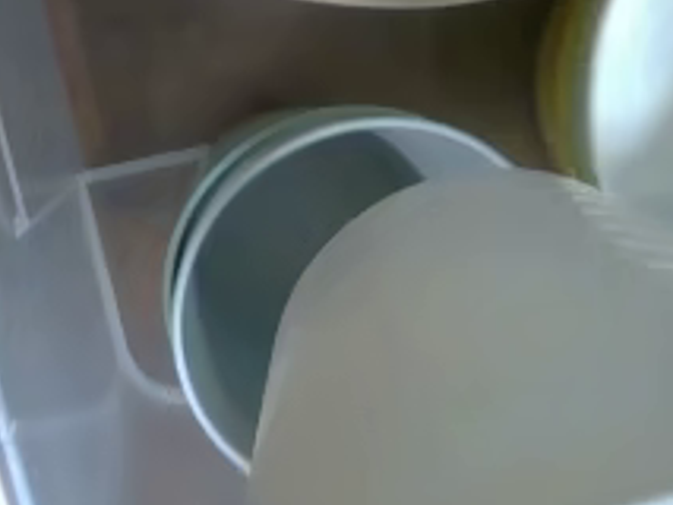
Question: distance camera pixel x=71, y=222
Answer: 29.7 centimetres

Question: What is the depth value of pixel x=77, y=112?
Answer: 28.9 centimetres

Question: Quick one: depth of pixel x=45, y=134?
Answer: 28.9 centimetres

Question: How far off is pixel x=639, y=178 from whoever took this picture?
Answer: 30.7 centimetres

